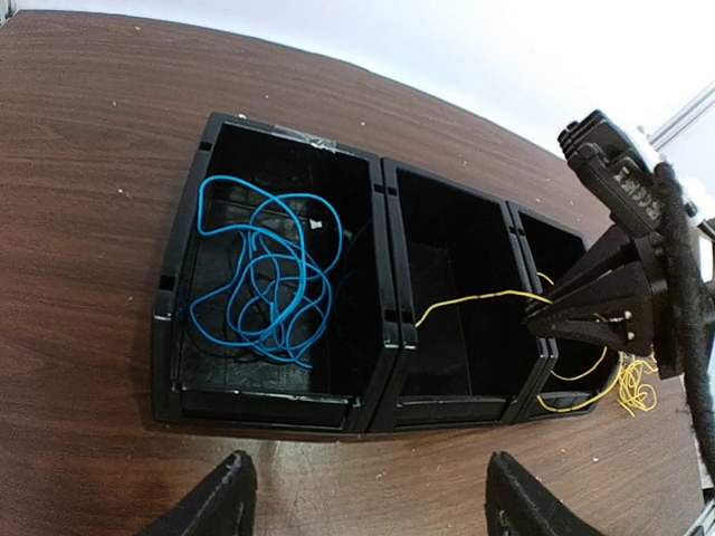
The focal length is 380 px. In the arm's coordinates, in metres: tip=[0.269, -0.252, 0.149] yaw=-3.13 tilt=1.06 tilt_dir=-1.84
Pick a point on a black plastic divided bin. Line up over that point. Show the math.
Black plastic divided bin: pixel (221, 374)
Where the gripper would land: (268, 479)
Gap right in the image ~ -0.036 m
Gap up in the image ~ 0.060 m
Image right, in the arm's axes = (cos(yaw), sin(yaw)) = (cos(-3.13), sin(-3.13)) = (-1.000, -0.012)
Image up, in the arm's axes = (-sin(yaw), cos(yaw)) = (0.012, -1.000)
Move = gap right * image right + gap up * image up = -0.036 * (-1.000, -0.012) + 0.060 * (0.012, -1.000) = (0.037, -0.060) m
New position = tip + move = (0.269, -0.252) + (0.037, -0.060) = (0.306, -0.312) m
Distance to move = sqrt(0.037**2 + (-0.060)**2) = 0.070 m
Lined up to begin with (within 0.02 m)? 0.070 >= 0.02, so no
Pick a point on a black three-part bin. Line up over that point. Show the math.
Black three-part bin: pixel (430, 240)
Where the gripper would land: (268, 479)
Gap right in the image ~ 0.117 m
Gap up in the image ~ 0.206 m
Image right, in the arm's axes = (cos(yaw), sin(yaw)) = (cos(-3.13), sin(-3.13)) = (-1.000, -0.012)
Image up, in the arm's axes = (-sin(yaw), cos(yaw)) = (0.012, -1.000)
Move = gap right * image right + gap up * image up = 0.117 * (-1.000, -0.012) + 0.206 * (0.012, -1.000) = (-0.115, -0.207) m
New position = tip + move = (0.269, -0.252) + (-0.115, -0.207) = (0.154, -0.459) m
Distance to move = sqrt((-0.115)**2 + (-0.207)**2) = 0.237 m
Lined up to begin with (within 0.02 m)? 0.237 >= 0.02, so no
